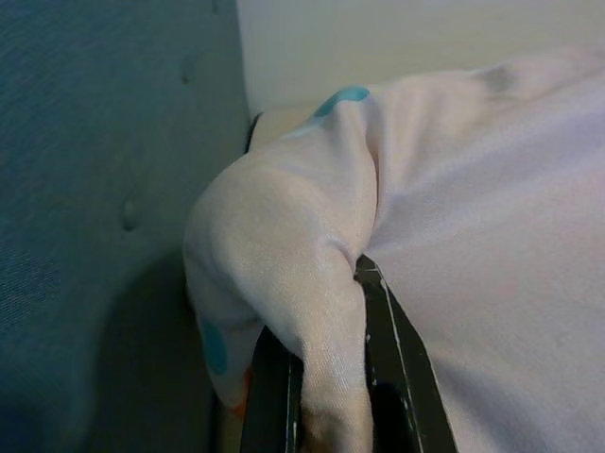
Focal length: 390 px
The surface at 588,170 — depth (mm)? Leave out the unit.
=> 131
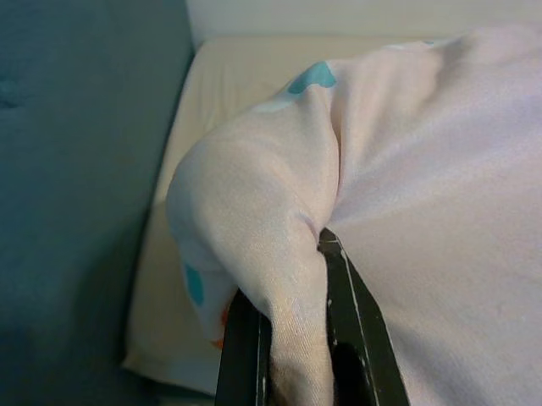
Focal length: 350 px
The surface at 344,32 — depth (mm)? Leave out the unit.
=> 879
